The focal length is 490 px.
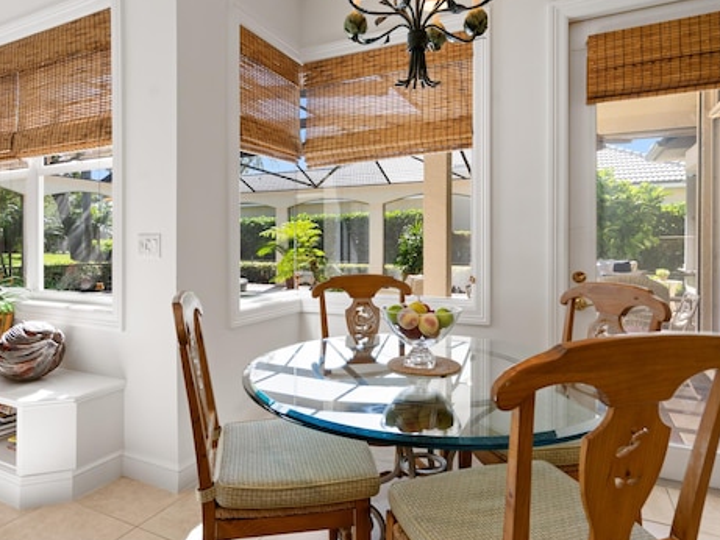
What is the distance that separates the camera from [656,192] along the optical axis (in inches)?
96.1

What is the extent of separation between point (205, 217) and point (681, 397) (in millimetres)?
2511

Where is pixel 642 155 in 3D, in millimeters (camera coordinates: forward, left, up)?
(2443, -1400, 573)

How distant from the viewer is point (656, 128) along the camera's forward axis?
2411 millimetres

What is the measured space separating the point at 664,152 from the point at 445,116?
1.09m

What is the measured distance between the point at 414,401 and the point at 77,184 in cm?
246

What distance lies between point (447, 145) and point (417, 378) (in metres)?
1.56

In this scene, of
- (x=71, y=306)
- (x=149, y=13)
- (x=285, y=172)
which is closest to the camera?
(x=149, y=13)

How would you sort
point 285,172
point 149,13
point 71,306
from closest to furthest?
point 149,13
point 71,306
point 285,172

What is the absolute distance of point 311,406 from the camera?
4.34ft

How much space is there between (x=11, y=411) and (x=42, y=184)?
137 centimetres

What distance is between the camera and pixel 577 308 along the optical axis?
254 cm

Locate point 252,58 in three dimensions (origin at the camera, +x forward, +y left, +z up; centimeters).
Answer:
(269, 61, 120)

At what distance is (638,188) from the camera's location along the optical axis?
8.07 ft

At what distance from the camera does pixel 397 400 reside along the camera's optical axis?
4.61 ft

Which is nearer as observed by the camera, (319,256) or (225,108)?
(225,108)

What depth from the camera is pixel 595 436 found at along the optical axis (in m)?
0.86

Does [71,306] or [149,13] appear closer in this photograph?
[149,13]

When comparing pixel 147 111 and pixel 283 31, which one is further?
pixel 283 31

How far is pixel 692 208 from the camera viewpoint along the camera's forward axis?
2.41m

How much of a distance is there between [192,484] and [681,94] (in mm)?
2987

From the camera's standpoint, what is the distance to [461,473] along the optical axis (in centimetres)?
142

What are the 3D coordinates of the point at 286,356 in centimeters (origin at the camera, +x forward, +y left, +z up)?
(184, 28, -32)
